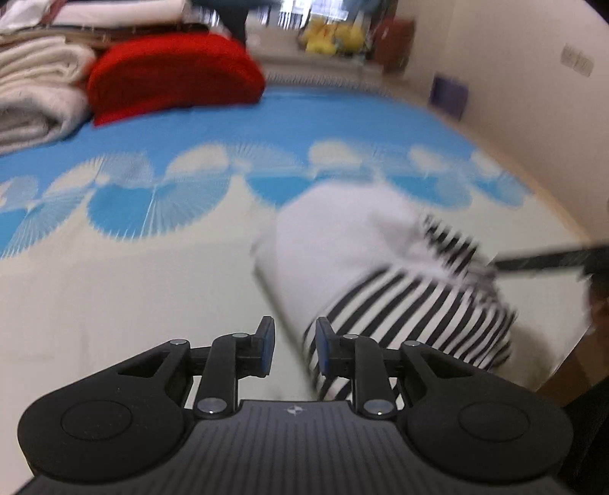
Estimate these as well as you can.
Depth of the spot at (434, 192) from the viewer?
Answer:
~552 mm
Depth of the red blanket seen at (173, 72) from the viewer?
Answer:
~618 mm
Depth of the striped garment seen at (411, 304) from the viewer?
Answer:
~204 mm
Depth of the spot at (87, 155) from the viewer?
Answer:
~509 mm
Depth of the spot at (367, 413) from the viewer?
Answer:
~57 mm
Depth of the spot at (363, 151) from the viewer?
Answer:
~648 mm
